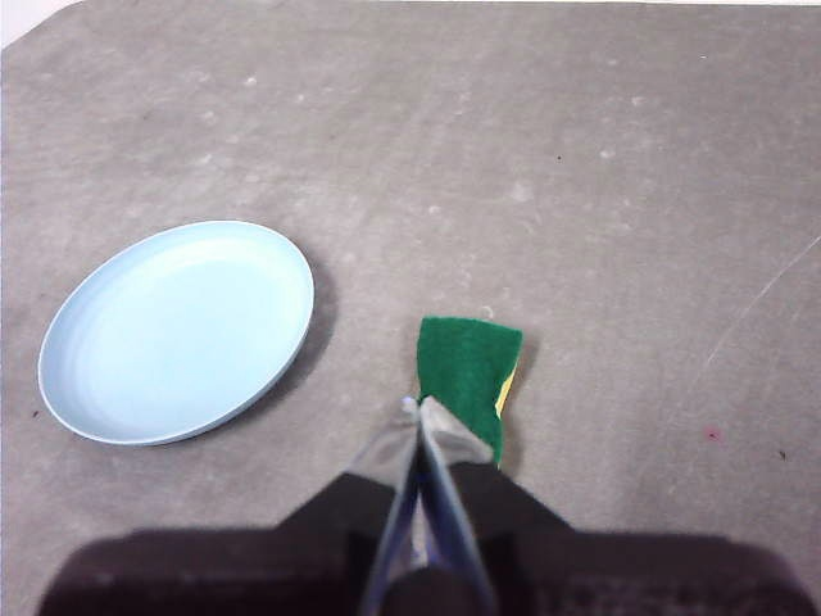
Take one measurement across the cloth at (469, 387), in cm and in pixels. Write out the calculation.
Actual span ≈ 6.0 cm
Opposite edges: (417, 377), (509, 395)
Span in the image = √((509 − 417)² + (395 − 377)²) = 94 px
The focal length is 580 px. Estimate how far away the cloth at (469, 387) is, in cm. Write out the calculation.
Depth = focal length × actual span ÷ span in the image = 580 × 6.0 ÷ 94 = 37.0 cm
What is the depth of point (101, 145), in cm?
63.4
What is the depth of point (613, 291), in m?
0.418
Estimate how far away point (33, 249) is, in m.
0.539
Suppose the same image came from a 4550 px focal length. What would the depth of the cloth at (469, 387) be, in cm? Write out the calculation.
Depth = focal length × actual span ÷ span in the image = 4550 × 6.0 ÷ 94 = 290.4 cm
